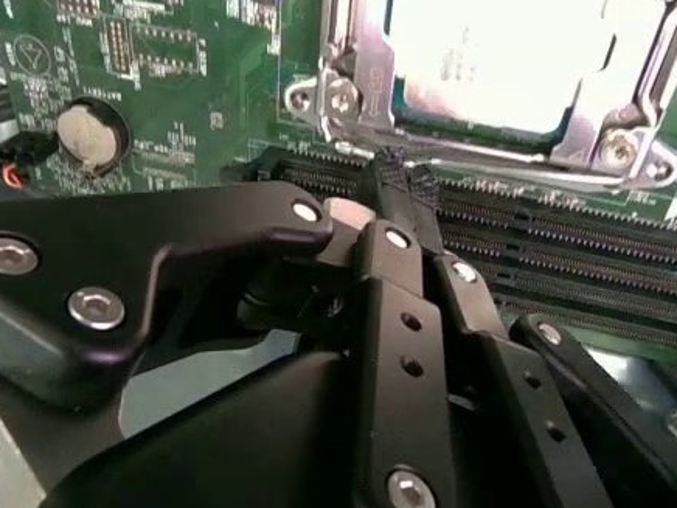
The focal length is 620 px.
Prompt: Guess how far the surface at <143, 196> is from the lens. (in cm)
Response: 9.4 cm.

Prompt: Guess how far the surface at <629, 48> is from the lens. (in cm)
Response: 13.3 cm.

Prompt: Guess how far the surface at <556, 56> is from the lens. (in cm)
Response: 13.6 cm.

Prompt: Guess how far the surface at <81, 463> is from the lens. (in cm)
Response: 6.2 cm.

Prompt: Guess how far the surface at <278, 483> is from the lens. (in cm)
Response: 6.7 cm.

Prompt: Guess how far the surface at <421, 502> is from the lens. (in cm)
Response: 6.3 cm.

